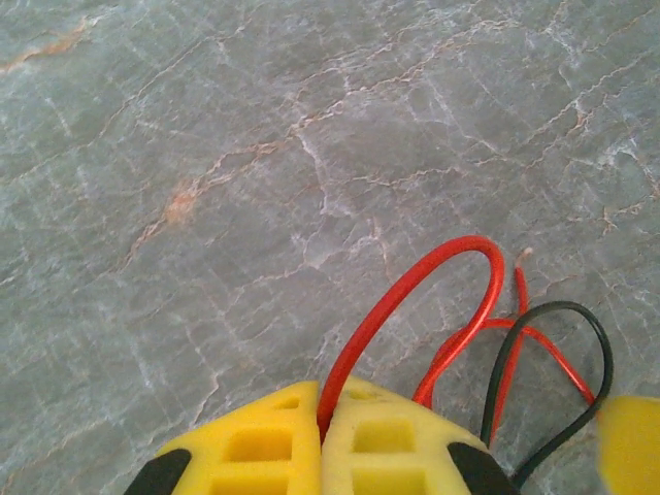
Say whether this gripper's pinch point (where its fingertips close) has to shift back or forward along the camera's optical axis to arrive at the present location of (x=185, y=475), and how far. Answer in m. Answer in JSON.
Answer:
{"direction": "back", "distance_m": 0.038}

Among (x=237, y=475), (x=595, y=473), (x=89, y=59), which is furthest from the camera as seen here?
(x=89, y=59)

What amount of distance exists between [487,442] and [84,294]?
0.17m

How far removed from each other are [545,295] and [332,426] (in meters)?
0.14

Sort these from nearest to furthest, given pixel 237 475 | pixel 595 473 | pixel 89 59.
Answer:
pixel 237 475 < pixel 595 473 < pixel 89 59

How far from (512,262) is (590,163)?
67mm

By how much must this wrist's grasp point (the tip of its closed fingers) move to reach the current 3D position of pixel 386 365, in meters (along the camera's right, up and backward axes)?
(0.023, -0.012, -0.068)

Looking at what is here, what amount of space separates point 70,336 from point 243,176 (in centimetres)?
9.4

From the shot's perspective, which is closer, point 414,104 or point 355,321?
point 355,321

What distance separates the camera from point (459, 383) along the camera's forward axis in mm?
162

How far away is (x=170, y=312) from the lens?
161 millimetres

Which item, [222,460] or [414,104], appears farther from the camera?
[414,104]

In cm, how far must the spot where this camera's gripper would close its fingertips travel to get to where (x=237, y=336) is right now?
7.6

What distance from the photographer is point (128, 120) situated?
18.1cm

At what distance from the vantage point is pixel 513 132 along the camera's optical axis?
193 millimetres

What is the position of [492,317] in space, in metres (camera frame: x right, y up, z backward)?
(0.070, -0.029, -0.170)

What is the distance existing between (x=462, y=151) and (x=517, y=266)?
0.06 m

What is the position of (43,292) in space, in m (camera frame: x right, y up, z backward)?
(-0.112, -0.017, -0.159)

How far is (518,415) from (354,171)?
122mm

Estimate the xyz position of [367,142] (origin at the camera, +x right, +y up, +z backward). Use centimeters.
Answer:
(2.0, 4.9, -18.6)

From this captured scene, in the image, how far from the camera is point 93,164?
0.17m

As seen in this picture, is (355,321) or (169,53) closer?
(355,321)

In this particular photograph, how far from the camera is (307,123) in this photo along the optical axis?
187 millimetres

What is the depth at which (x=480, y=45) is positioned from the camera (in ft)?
0.67

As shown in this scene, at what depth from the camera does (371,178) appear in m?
0.18

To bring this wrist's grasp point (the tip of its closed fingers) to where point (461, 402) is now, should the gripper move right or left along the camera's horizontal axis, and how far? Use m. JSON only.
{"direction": "right", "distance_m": 0.053}

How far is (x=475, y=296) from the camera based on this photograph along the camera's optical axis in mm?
172
